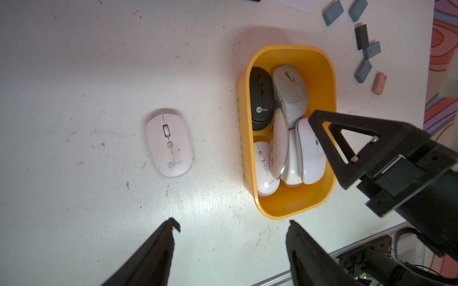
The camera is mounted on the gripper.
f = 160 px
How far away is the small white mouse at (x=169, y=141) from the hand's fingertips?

6.4 inches, roughly.

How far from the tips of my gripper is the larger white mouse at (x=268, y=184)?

7.6 inches.

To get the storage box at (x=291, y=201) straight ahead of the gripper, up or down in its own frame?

To aim directly at the storage box at (x=291, y=201), the end effector must shift, in its own frame, down.

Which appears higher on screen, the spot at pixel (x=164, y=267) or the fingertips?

In the shot, the fingertips appear higher than the spot at pixel (x=164, y=267).

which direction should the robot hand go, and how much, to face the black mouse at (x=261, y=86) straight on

That's 2.1 inches right and 1.7 inches up.

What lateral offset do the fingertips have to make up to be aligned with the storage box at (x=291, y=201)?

Just about 4.4 inches right.

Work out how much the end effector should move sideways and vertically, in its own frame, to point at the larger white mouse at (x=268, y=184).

It's 2.6 inches right and 3.9 inches down in the gripper's frame.

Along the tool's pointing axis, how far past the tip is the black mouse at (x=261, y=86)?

I'd say 8.2 inches.

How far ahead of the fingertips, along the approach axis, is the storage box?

5.8 inches.

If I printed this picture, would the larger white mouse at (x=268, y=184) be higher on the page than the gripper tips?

Yes.

